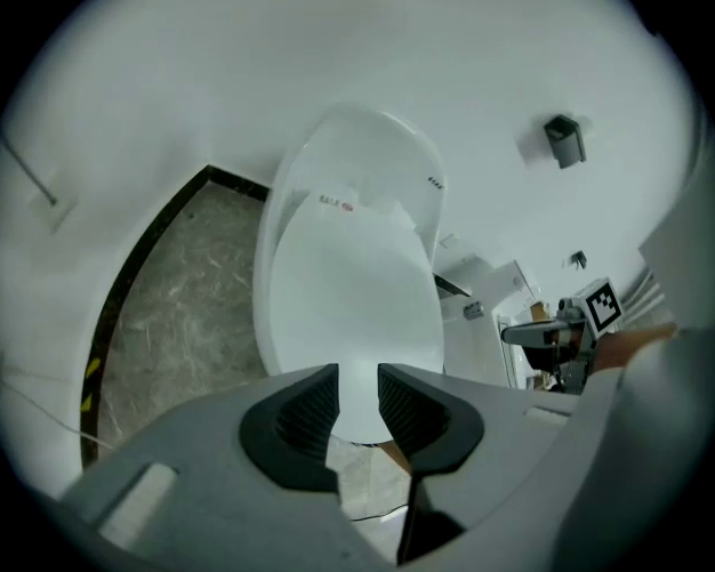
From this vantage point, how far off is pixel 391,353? Around 282 millimetres
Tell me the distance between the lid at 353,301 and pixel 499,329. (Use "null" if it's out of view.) Around 945 millimetres
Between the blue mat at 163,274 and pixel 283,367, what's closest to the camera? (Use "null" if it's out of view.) null
